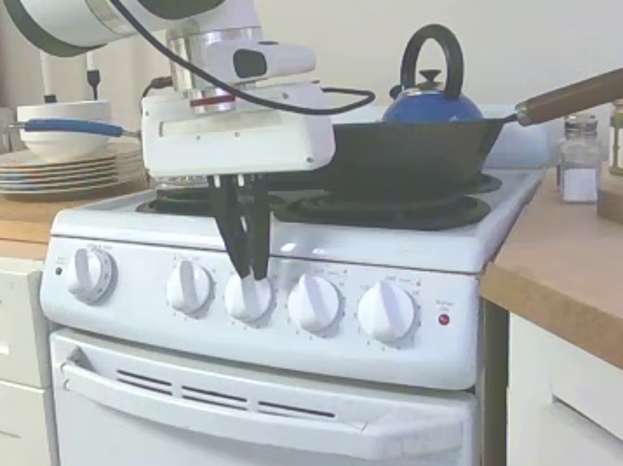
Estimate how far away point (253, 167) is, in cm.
59.9
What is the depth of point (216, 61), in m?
0.575
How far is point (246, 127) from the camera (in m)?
0.595
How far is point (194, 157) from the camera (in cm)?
63.5
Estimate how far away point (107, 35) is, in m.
0.547
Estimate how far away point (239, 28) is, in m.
0.599
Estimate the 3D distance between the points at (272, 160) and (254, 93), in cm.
5.9
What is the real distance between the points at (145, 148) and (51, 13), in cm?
17.4
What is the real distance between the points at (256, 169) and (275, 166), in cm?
2.3
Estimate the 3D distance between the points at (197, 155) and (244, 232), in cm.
8.2
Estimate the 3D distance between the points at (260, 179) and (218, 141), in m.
0.051
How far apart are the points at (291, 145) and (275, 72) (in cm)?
6.2
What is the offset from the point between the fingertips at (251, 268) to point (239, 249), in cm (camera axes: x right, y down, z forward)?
-1.1, -1.9, -0.8
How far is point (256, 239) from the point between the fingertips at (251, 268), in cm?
3.3
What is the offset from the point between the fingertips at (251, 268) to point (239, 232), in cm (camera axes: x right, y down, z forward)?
-1.1, -3.5, -0.7
